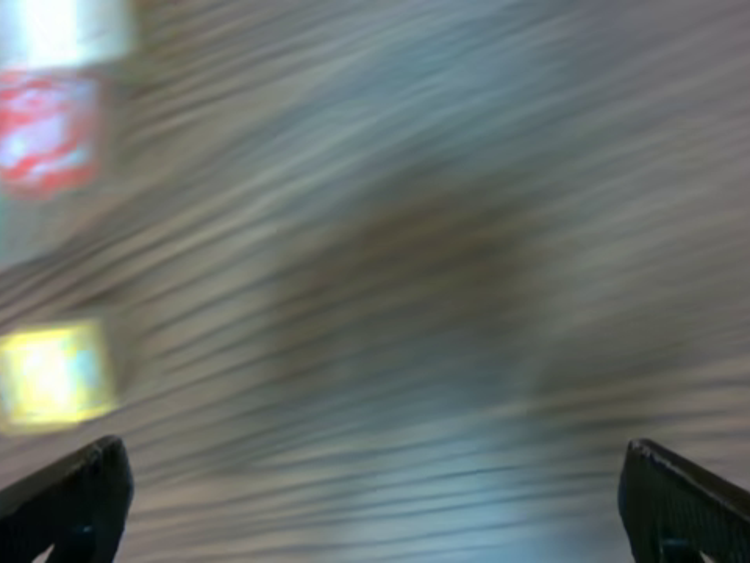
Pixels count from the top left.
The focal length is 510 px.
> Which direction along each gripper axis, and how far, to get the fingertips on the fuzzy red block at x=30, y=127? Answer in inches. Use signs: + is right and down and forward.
(-3.7, -2.0, 2.8)
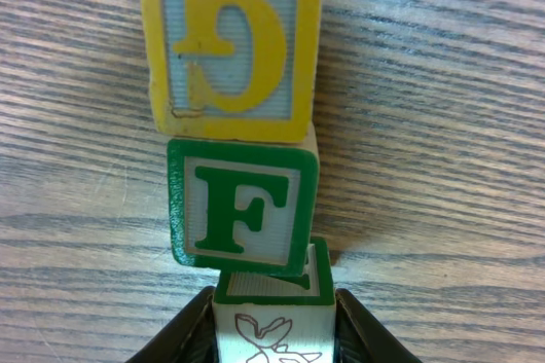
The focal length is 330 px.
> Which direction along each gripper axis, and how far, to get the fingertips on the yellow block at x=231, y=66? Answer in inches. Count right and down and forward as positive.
(-0.3, -2.6, -0.4)
